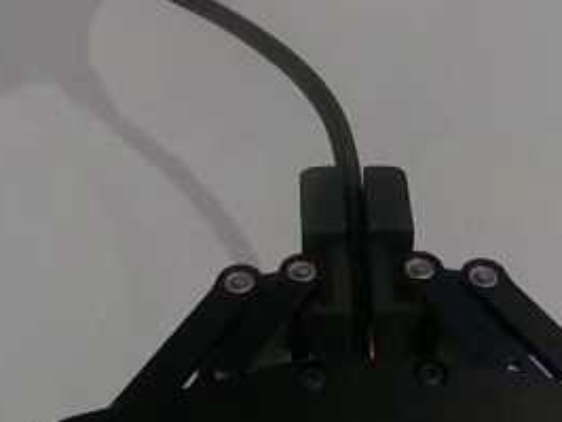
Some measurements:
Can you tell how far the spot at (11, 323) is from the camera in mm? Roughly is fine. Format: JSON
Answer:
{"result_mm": 245}
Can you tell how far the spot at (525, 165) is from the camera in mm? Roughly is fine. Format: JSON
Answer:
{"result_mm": 247}
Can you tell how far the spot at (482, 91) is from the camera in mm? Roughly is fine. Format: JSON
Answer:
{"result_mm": 260}
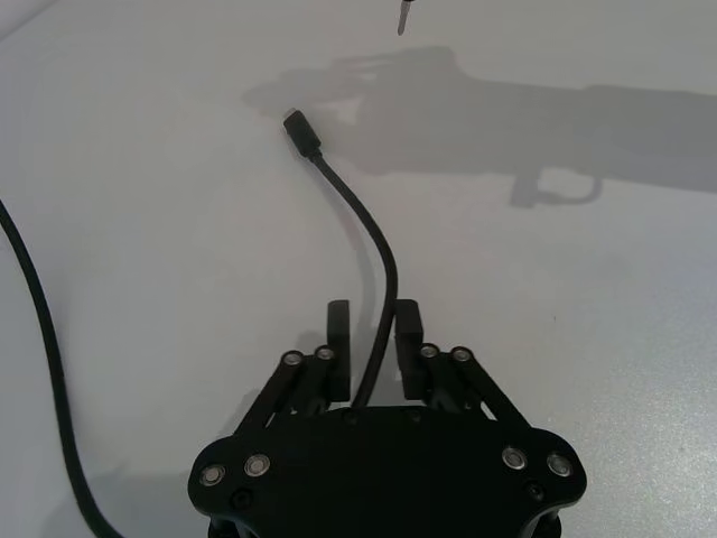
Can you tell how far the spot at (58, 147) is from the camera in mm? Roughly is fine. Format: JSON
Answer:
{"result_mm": 264}
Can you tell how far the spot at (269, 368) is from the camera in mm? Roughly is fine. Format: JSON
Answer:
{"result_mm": 185}
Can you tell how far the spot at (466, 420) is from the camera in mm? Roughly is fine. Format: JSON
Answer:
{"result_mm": 110}
